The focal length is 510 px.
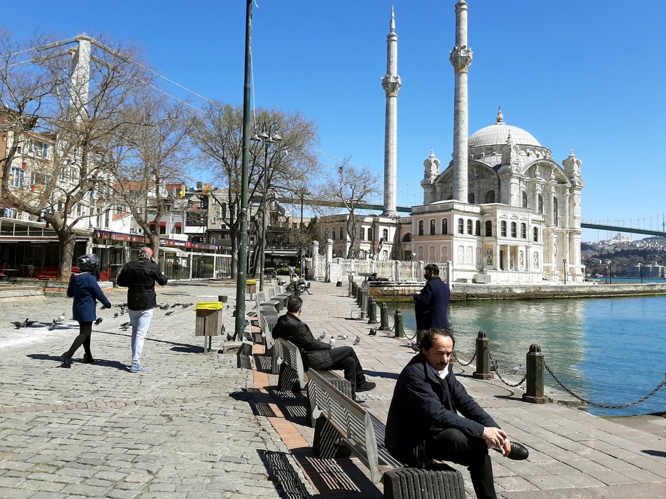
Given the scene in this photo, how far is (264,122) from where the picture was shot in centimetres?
3133

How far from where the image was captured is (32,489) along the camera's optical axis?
3.40m

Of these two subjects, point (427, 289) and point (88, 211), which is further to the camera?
point (88, 211)

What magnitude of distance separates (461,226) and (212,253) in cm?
2773

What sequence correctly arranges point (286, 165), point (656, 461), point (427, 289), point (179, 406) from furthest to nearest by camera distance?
point (286, 165) > point (427, 289) > point (179, 406) > point (656, 461)

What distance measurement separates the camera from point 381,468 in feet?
9.87

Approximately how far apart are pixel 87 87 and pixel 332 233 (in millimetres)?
50355

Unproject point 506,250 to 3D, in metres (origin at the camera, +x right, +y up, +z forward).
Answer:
(19.78, -0.16, 57.93)

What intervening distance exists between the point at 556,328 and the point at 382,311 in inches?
549

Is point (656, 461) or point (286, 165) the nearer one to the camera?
point (656, 461)

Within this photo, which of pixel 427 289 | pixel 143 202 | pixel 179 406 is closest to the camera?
pixel 179 406

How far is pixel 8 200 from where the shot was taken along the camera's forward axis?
59.1 ft

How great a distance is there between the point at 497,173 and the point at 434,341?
223 ft

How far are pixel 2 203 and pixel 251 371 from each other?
56.7 ft

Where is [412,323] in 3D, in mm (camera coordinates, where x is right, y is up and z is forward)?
(3972, -3694, 25327)

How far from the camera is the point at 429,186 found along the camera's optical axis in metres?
75.3

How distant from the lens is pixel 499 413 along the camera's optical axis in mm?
6206

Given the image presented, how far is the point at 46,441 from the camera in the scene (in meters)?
4.37

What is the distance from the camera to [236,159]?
3080 cm

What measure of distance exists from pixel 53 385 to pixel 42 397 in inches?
25.1

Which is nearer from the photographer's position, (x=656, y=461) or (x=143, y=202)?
(x=656, y=461)

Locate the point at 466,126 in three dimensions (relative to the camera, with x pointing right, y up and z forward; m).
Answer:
(14.62, 13.54, 55.78)

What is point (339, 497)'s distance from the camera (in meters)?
3.47
